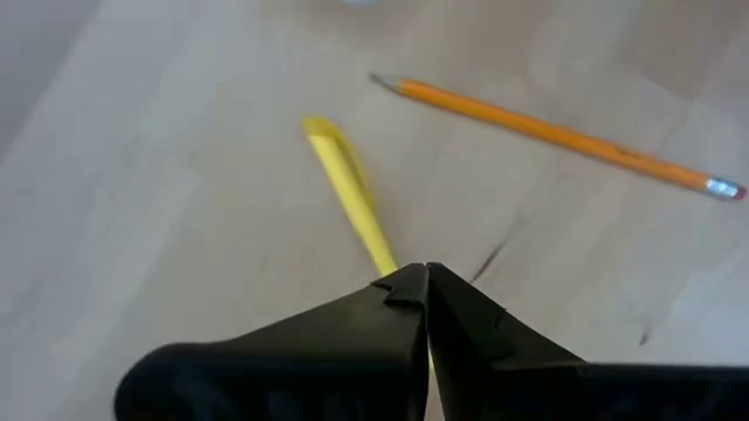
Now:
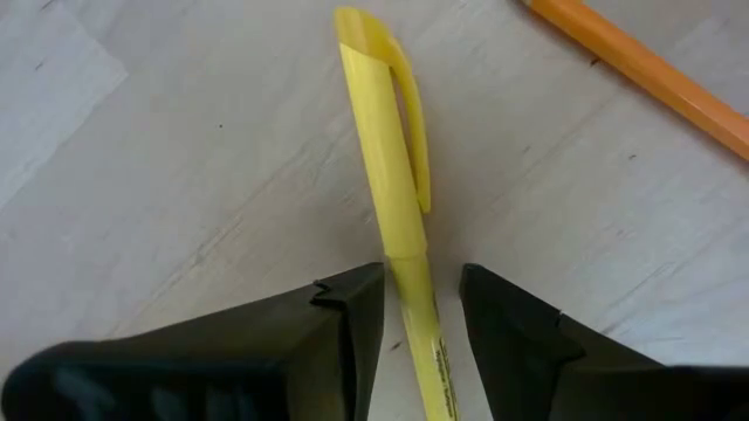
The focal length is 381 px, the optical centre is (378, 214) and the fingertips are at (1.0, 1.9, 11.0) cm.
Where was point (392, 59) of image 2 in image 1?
[335, 135]
